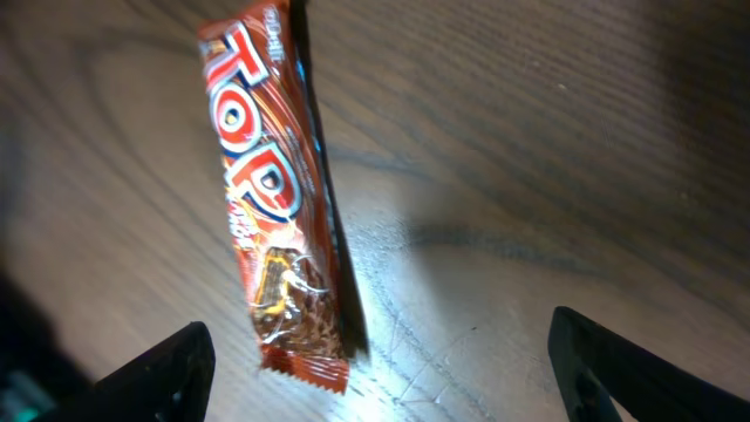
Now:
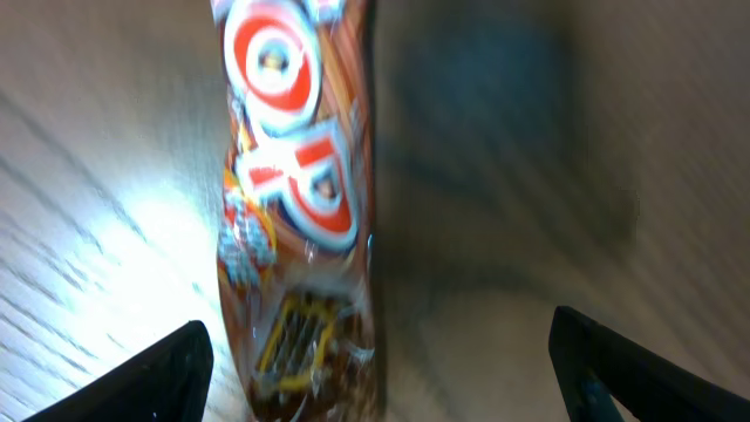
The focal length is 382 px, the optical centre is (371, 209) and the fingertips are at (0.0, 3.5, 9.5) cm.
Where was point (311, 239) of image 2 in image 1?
[270, 215]
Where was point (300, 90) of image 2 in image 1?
[248, 127]
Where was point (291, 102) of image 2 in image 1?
[244, 135]
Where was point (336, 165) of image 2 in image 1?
[277, 166]
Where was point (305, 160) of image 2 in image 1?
[251, 169]
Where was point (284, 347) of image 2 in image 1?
[268, 286]
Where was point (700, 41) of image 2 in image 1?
out of view
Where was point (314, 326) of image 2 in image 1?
[280, 271]
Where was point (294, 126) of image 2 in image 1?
[248, 147]
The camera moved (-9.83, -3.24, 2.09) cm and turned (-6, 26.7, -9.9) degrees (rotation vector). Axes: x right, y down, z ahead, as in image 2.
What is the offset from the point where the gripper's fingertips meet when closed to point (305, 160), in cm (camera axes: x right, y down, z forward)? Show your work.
In image 1: (251, 169)
Lens distortion: small
With the camera's turn undone = (251, 169) rotated by (6, -26.7, 9.9) degrees = (12, 61)
Shift in x = 12 − 305 = -293 px
Pixels from centre = 12 − 371 = -359 px
Depth = (focal length × move right − pixels from centre × move ahead) / shift = (382 × (-9.83) − (-359) × 2.09) / (-293) = (-3755.06 − (-750.31)) / (-293) = -3004.75 / (-293) = 10.3 cm
Right of the camera = (x − centre x) × depth / focal length = (305 − 371) × 10.3 / 382 = -1.8 cm
Down from the camera = (y − centre y) × depth / focal length = (160 − 209) × 10.3 / 382 = -1.3 cm
From the fingertips = (right, down, depth) − fingertips = (-1.8, -1.3, 10.3) − (0.0, 3.5, 9.5) = (-1.8, -4.8, 0.8) cm
Between the fingers? no
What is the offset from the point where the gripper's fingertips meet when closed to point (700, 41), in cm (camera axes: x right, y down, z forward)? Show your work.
In image 1: out of view, so can't triangulate
Depth by eye ≈ 14.2 cm
Right of the camera ≈ 12.4 cm
Down from the camera ≈ -6.3 cm
From the fingertips = (right, down, depth) − fingertips = (12.4, -6.3, 14.2) − (0.0, 3.5, 9.5) = (12.4, -9.8, 4.7) cm
Between the fingers? no
